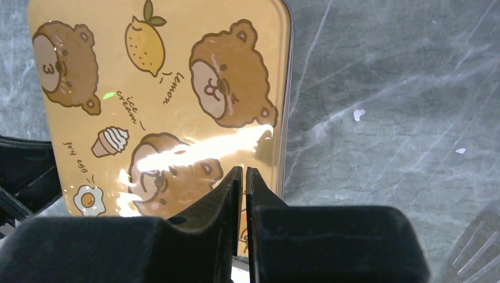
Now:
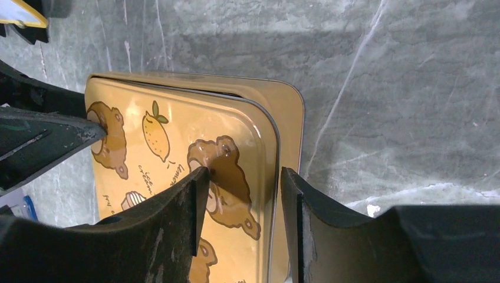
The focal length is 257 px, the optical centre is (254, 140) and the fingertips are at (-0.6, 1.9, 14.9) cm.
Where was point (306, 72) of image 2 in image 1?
out of view
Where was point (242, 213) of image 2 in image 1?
[258, 103]
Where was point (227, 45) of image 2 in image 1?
out of view
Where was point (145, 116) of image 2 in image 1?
[131, 24]
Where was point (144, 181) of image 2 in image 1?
[125, 110]
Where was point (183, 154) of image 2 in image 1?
[183, 58]
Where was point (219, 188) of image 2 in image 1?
[229, 85]
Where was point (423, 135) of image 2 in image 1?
[396, 38]
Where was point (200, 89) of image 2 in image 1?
out of view
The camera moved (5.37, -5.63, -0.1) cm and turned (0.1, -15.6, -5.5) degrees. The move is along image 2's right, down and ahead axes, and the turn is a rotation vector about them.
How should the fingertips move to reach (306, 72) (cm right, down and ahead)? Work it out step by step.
Same point in image 1: out of view, so can't triangulate
Depth ≈ 17.1 cm
Right of the camera = (x - centre x) * depth / focal length = (306 - 254) * 17.1 / 257 = 3.5 cm
Down from the camera = (y - centre y) * depth / focal length = (72 - 140) * 17.1 / 257 = -4.5 cm
Offset = (right, down, depth) - fingertips = (3.5, -4.5, 17.1) - (-0.6, 1.9, 14.9) = (4.1, -6.4, 2.2) cm
Between the fingers? no
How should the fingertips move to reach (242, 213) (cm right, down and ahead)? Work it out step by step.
Same point in image 1: (258, 103)
Lens distortion: small
With the camera's turn undone = (258, 103) rotated by (-0.1, 15.6, 5.5) degrees = (334, 106)
Disparity in y = 106 - 213 = -107 px
Pixels from centre = 106 - 140 = -34 px
Depth = (focal length * move down - pixels from centre * move ahead) / disparity = (257 * (-5.63) - (-34) * (-0.1)) / (-107) = (-1446.91 - 3.4) / (-107) = -1450.31 / (-107) = 13.6 cm
Right of the camera = (x - centre x) * depth / focal length = (242 - 254) * 13.6 / 257 = -0.6 cm
Down from the camera = (y - centre y) * depth / focal length = (213 - 140) * 13.6 / 257 = 3.9 cm
Offset = (right, down, depth) - fingertips = (-0.6, 3.9, 13.6) - (-0.6, 1.9, 14.9) = (0.0, 2.0, -1.3) cm
Between the fingers? yes
